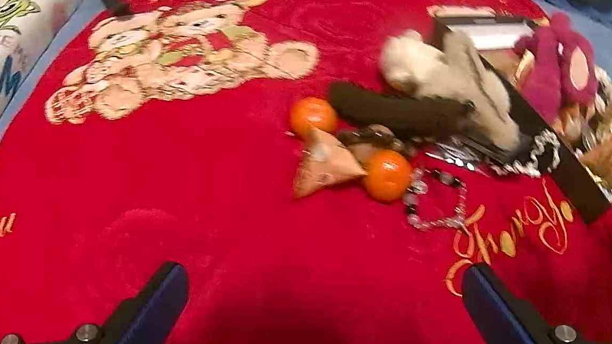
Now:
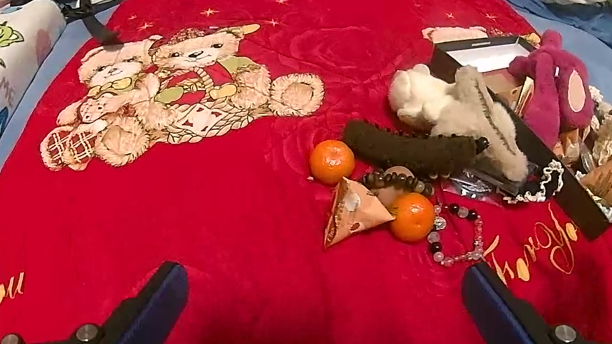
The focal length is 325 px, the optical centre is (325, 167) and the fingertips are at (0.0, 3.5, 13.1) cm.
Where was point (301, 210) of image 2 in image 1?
[276, 163]
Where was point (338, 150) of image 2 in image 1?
[318, 107]
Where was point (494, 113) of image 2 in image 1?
[485, 80]
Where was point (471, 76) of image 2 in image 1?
[461, 40]
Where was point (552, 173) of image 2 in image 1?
[546, 144]
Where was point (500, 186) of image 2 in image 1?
[489, 155]
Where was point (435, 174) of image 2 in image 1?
[418, 136]
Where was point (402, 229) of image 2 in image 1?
[375, 186]
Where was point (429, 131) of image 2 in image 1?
[414, 93]
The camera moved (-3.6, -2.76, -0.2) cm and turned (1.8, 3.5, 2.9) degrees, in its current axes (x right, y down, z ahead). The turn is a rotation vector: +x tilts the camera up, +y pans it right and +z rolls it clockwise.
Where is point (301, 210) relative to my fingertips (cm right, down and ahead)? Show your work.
Same point in image 1: (276, 163)
Lens distortion: small
With the camera's turn undone = (276, 163) rotated by (-1.8, -3.5, -2.9) degrees = (256, 176)
Shift in x = 256 − 301 = -45 px
Pixels from centre = 256 − 325 = -69 px
Depth = (focal length × move right − pixels from centre × move ahead) ÷ shift = (325 × (-3.6) − (-69) × (-0.2)) ÷ (-45) = (-1170 − 13.8) ÷ (-45) = -1183.8 ÷ (-45) = 26.3 cm
Right of the camera = (x − centre x) × depth ÷ focal length = (301 − 325) × 26.3 ÷ 325 = -1.9 cm
Down from the camera = (y − centre y) × depth ÷ focal length = (210 − 167) × 26.3 ÷ 325 = 3.5 cm
From the fingertips = (right, down, depth) − fingertips = (-1.9, 3.5, 26.3) − (0.0, 3.5, 13.1) = (-1.9, 0.0, 13.2) cm
Would closing now pinch that exact spot? no
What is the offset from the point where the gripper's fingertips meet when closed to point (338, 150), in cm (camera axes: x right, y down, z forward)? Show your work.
Same point in image 1: (318, 107)
Lens distortion: small
With the camera's turn undone = (318, 107) rotated by (-1.8, -3.5, -2.9) degrees = (295, 118)
Shift in x = 295 − 338 = -43 px
Pixels from centre = 295 − 325 = -30 px
Depth = (focal length × move right − pixels from centre × move ahead) ÷ shift = (325 × (-3.6) − (-30) × (-0.2)) ÷ (-43) = (-1170 − 6) ÷ (-43) = -1176 ÷ (-43) = 27.3 cm
Right of the camera = (x − centre x) × depth ÷ focal length = (338 − 325) × 27.3 ÷ 325 = 1.1 cm
Down from the camera = (y − centre y) × depth ÷ focal length = (150 − 167) × 27.3 ÷ 325 = -1.4 cm
From the fingertips = (right, down, depth) − fingertips = (1.1, -1.4, 27.3) − (0.0, 3.5, 13.1) = (1.1, -4.9, 14.2) cm
Would closing now pinch that exact spot? no
